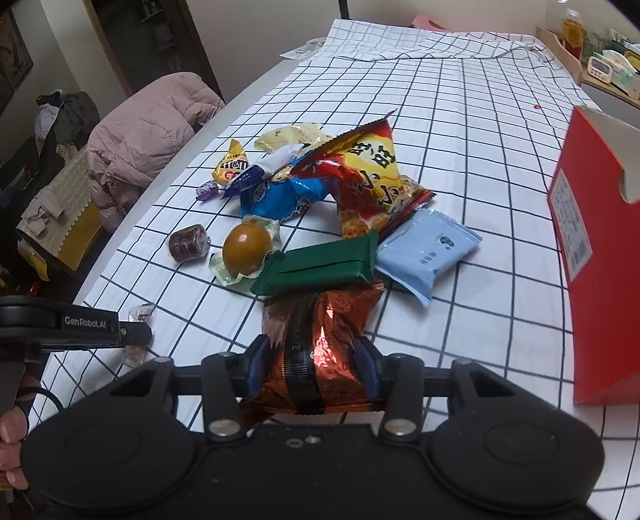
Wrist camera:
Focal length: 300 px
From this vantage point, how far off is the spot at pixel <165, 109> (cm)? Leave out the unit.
80.2
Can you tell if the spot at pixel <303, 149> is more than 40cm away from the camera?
no
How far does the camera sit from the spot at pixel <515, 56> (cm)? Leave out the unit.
46.5
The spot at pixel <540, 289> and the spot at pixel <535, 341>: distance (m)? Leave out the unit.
0.045
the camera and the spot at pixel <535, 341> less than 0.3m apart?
yes
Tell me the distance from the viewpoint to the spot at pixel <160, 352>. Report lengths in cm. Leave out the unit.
21.6
